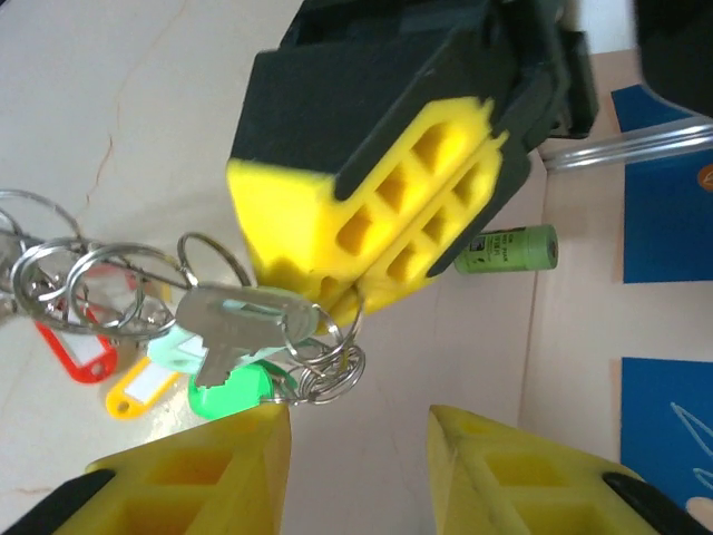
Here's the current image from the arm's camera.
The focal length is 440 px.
### How far is the silver key at (238, 322) from the end effector fingertips? Answer in a sentence.
The silver key at (238, 322) sits 34 millimeters from the gripper's fingertips.

